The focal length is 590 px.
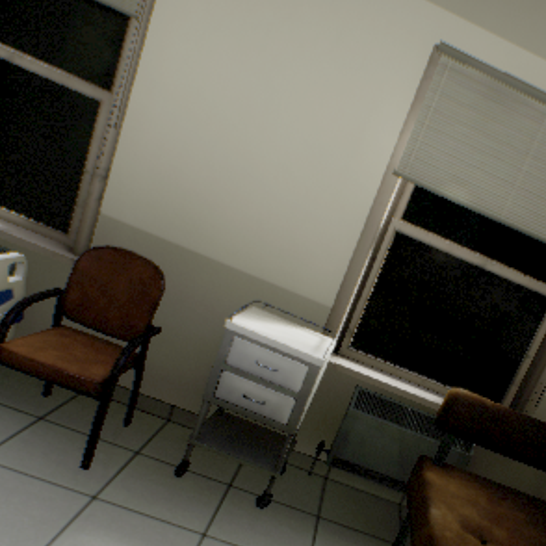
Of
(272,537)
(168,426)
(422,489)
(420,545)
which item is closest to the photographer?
(420,545)

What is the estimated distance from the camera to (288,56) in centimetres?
334

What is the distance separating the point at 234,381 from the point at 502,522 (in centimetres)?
143

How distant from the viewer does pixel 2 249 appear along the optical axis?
12.0ft

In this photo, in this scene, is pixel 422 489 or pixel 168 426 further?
pixel 168 426

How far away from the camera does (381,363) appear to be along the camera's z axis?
3.52 metres

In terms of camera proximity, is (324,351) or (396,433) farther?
(396,433)

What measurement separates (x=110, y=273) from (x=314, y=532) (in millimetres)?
1684

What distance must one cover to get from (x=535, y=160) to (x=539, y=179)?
10 centimetres

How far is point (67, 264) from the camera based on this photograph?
12.0ft

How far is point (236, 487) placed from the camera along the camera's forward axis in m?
3.11

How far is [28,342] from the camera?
2.98m

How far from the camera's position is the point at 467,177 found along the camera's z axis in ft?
10.5

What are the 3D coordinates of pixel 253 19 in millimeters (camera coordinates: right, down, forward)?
(-49, -1204, 3351)

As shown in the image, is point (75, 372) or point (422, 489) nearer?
point (422, 489)

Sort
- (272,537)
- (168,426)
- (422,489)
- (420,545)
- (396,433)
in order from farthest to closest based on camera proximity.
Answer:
1. (168,426)
2. (396,433)
3. (272,537)
4. (422,489)
5. (420,545)

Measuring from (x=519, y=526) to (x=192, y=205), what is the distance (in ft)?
7.82

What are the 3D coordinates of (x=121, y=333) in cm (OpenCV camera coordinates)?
(-75, 34, 328)

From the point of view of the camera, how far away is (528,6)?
311 cm

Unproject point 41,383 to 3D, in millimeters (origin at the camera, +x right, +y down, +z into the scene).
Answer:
(-1271, 665, 3627)

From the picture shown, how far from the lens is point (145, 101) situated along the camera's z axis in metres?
3.49

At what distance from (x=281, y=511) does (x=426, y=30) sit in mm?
2564

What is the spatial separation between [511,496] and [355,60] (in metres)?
2.37
